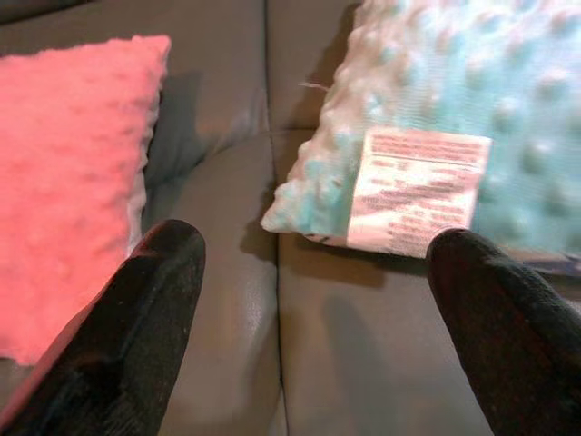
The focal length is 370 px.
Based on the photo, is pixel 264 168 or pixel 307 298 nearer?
pixel 307 298

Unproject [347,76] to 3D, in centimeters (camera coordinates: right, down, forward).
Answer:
(2.9, -7.7, 20.2)

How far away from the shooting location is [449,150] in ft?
0.523

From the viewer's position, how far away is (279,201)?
0.685ft

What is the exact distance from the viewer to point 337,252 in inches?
8.88

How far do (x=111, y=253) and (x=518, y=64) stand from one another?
218 millimetres

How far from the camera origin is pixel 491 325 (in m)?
0.073

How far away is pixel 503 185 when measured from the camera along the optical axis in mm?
157

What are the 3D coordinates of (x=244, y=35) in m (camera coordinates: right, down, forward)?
(-0.048, -0.177, 0.356)

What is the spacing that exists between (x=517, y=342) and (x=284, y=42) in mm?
338

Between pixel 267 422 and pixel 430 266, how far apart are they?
156mm

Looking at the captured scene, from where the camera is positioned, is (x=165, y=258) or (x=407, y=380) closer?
(x=165, y=258)

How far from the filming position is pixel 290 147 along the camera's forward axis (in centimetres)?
28.3

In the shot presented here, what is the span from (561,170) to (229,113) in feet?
0.794

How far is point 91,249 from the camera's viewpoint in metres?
0.197

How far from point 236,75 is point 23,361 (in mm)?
262

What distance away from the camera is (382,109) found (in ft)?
0.573

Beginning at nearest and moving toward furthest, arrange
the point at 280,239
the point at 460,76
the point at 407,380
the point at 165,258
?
the point at 165,258, the point at 460,76, the point at 407,380, the point at 280,239

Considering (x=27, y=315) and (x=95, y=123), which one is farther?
(x=95, y=123)

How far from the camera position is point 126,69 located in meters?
0.250

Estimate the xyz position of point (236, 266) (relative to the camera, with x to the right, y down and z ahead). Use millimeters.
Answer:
(-37, 31, 235)

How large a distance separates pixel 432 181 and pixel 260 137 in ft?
0.544

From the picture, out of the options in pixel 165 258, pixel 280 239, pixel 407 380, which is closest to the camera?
pixel 165 258
